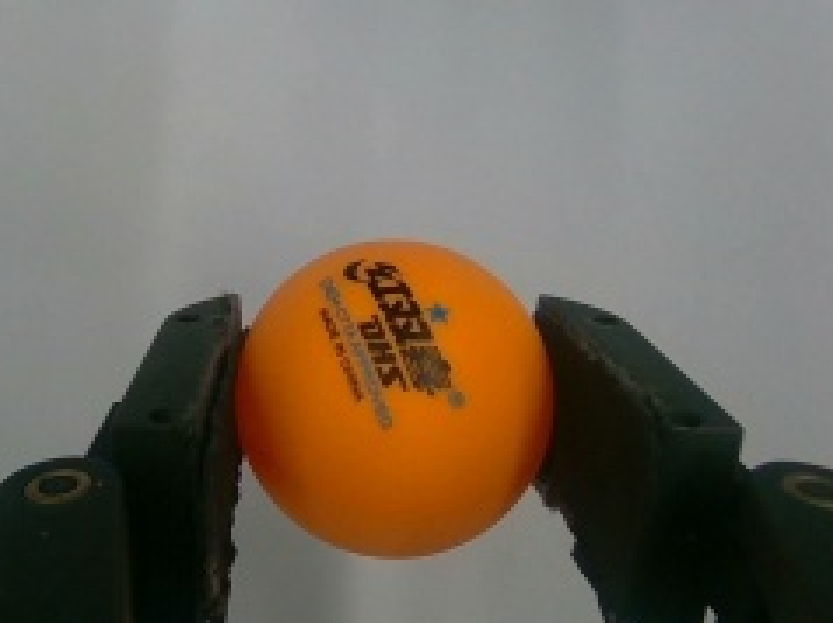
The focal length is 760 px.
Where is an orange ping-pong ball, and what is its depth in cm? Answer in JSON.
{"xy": [393, 404], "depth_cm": 6.8}
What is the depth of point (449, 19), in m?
0.19
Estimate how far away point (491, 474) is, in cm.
7.2
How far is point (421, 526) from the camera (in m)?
0.07
